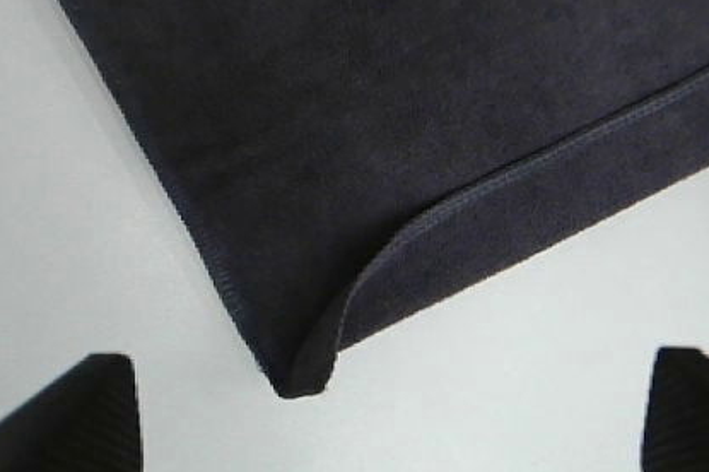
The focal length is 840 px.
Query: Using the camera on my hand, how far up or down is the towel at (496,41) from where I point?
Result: 1.7 centimeters up.
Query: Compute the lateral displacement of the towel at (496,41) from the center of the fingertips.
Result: 3.9 centimeters to the right.
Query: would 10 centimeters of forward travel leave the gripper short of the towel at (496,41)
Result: Yep.
